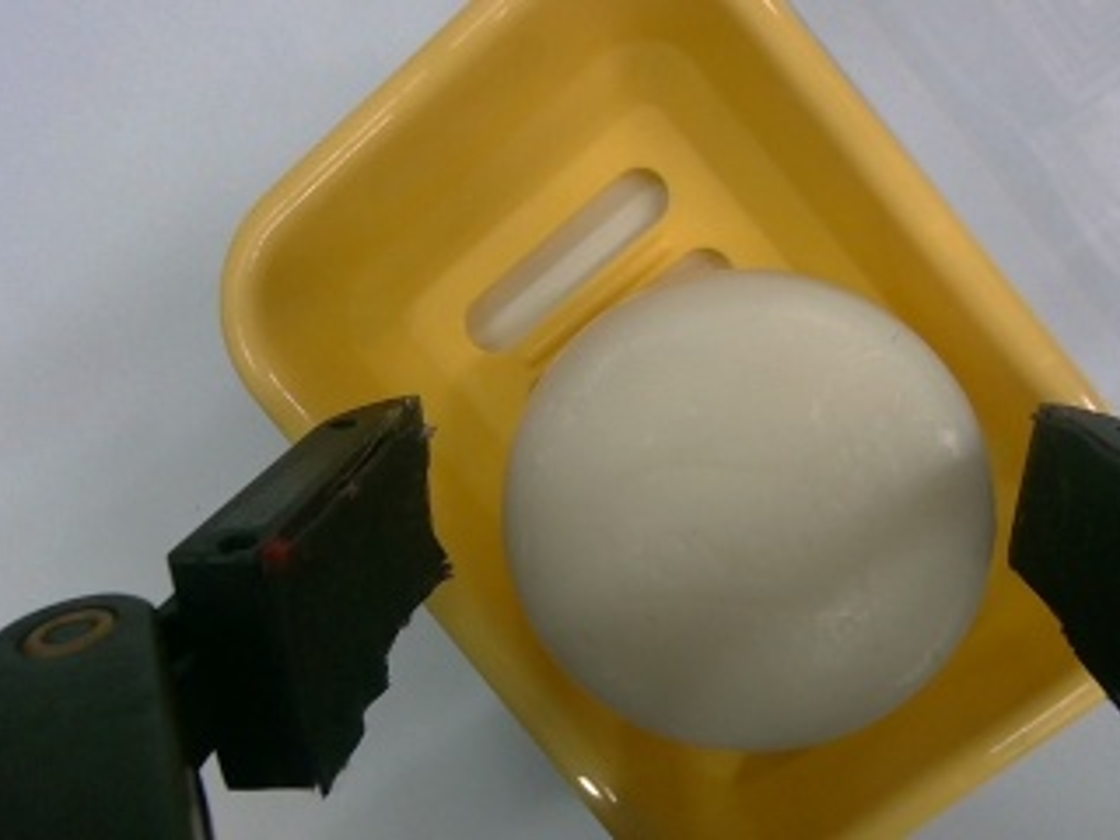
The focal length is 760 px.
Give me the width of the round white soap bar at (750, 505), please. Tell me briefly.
The round white soap bar at (750, 505) measures 6.1cm across.

